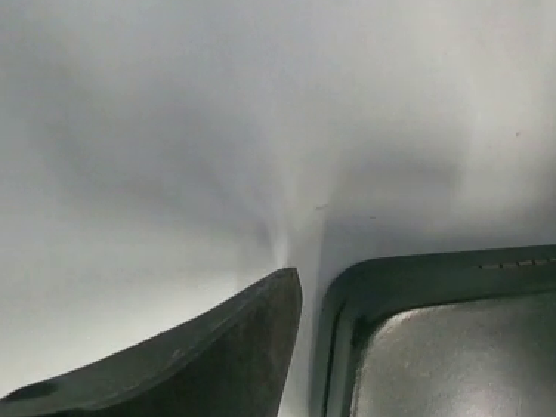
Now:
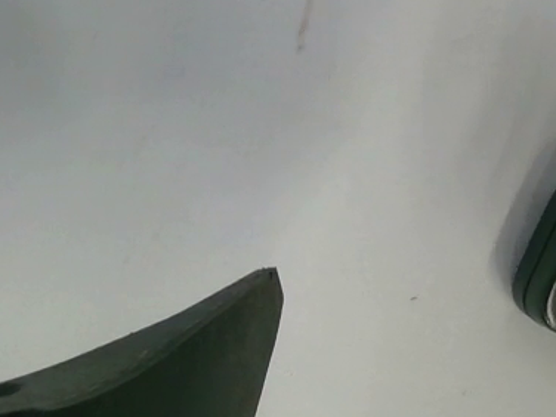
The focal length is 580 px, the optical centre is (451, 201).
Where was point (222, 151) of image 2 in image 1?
out of view
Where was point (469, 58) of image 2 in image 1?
[101, 4]
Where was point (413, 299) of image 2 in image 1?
out of view
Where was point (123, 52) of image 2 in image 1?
out of view
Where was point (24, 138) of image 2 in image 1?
out of view
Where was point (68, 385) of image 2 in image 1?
on the gripper
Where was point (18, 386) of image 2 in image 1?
on the gripper
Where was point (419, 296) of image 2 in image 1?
hidden
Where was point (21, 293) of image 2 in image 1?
out of view
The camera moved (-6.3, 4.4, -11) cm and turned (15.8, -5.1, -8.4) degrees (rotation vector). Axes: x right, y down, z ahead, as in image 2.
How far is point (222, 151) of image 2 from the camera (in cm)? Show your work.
In image 1: out of view, so can't triangulate
Estimated depth ≈ 21.1 cm
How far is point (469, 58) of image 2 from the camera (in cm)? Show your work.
In image 1: (101, 4)
Lens distortion: small
Corrected for the turn = (101, 4) rotated by (-15.8, 5.1, 8.4) degrees = (204, 136)
Shift in x = 204 - 469 = -265 px
Pixels from centre = 204 - 451 = -247 px
Depth = (focal length * move right - pixels from centre * move ahead) / shift = (580 * (-6.3) - (-247) * (-11)) / (-265) = (-3654 - 2717) / (-265) = -6371 / (-265) = 24.0 cm
